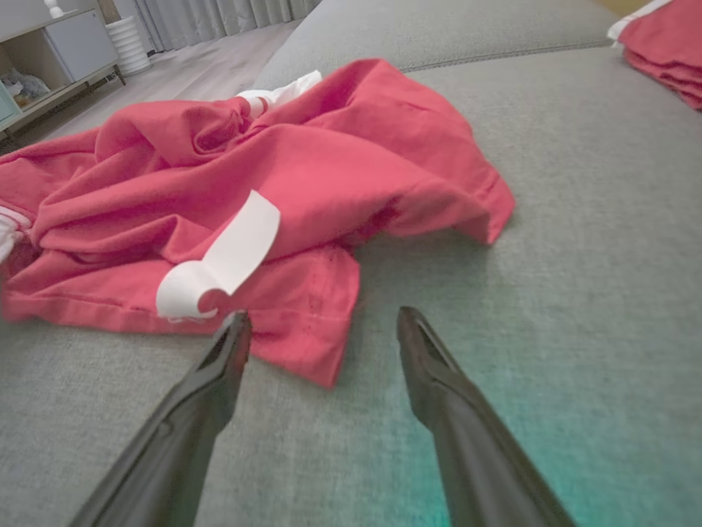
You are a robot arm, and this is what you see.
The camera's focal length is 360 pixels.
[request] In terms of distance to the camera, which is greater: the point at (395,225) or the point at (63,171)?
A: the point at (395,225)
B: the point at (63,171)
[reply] B
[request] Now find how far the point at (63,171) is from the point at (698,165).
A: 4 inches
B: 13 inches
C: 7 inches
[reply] B
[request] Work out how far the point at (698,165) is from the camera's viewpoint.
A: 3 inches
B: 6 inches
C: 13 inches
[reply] B
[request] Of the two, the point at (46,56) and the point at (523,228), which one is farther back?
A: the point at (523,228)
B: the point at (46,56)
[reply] B
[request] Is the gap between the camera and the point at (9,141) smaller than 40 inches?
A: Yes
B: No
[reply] B
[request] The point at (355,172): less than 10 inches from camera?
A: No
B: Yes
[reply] B
